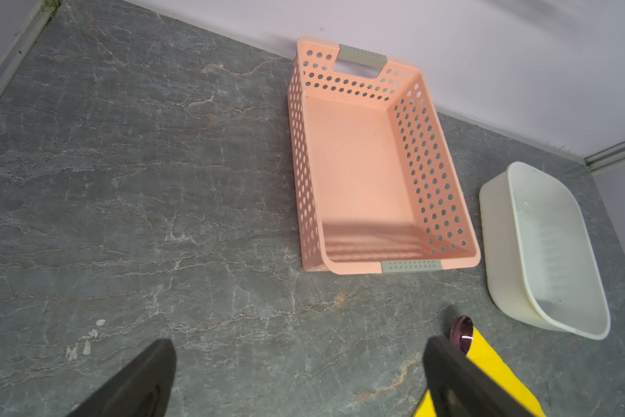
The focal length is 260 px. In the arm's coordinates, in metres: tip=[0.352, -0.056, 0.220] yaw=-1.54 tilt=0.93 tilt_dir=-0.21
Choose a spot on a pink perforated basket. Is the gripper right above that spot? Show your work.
Pink perforated basket: pixel (304, 172)
Where the gripper would land: (231, 342)
Gap right in the picture ≈ 0.064 m
Gap up in the picture ≈ 0.171 m
Picture right, in the arm's axes = (cos(yaw), sin(yaw)) = (cos(-1.54), sin(-1.54)) = (0.031, -1.000)
Picture up, in the arm's axes = (-sin(yaw), cos(yaw)) = (1.000, 0.031)
Move = gap right × picture right + gap up × picture up = 0.064 × (0.031, -1.000) + 0.171 × (1.000, 0.031) = (0.173, -0.059) m
Goal = tip + move = (0.352, -0.056) + (0.173, -0.059) = (0.525, -0.115) m
Length of the move = √(0.173² + (-0.059)²) = 0.183 m
Lined up (within 0.02 m)? 0.183 ≥ 0.02, so no
